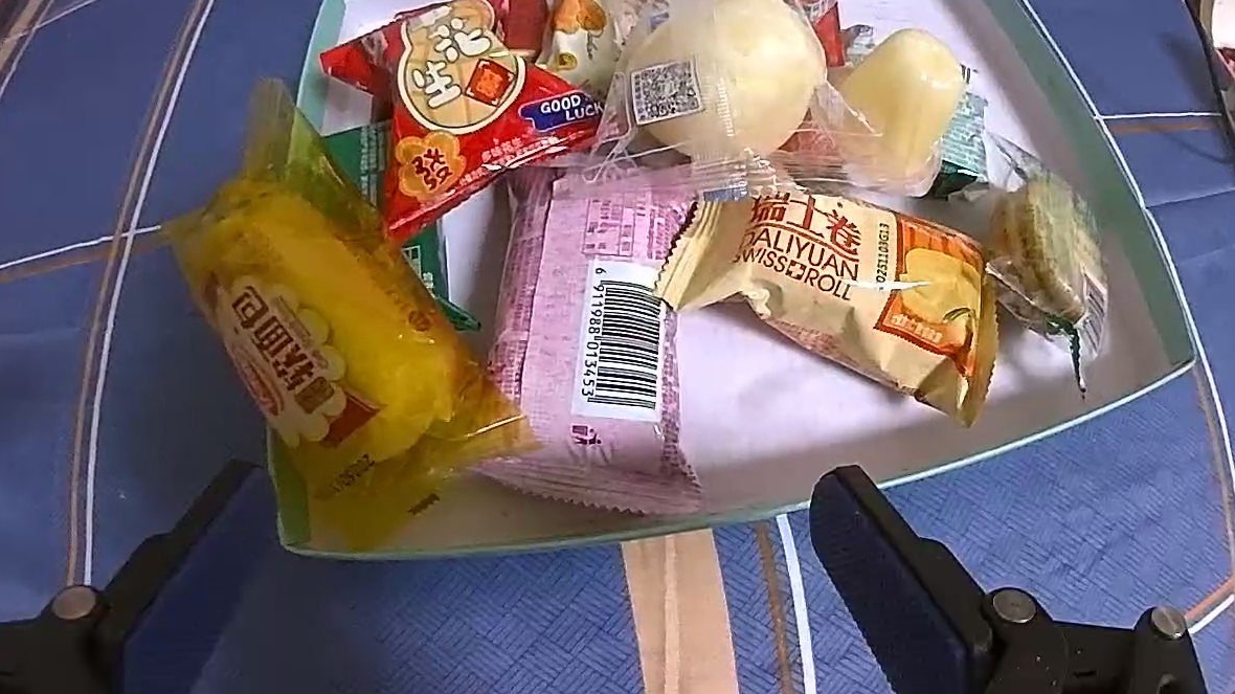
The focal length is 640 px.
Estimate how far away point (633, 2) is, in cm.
20.5
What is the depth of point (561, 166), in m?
0.18
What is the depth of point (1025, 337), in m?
0.17
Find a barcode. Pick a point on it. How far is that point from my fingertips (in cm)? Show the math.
Where the fingertips would meet: at (542, 451), depth ≈ 12.9 cm
Barcode: at (622, 331), depth ≈ 15.3 cm
Ahead = object depth - fingertip depth = 15.3 - 12.9 = 2.4 cm
Right of the fingertips ≈ 1.9 cm
Down from the fingertips ≈ -2.3 cm
Straight-line distance = √(ahead² + right² + down²) = √(2.4² + 1.9² + (-2.3)²) = 3.8 cm
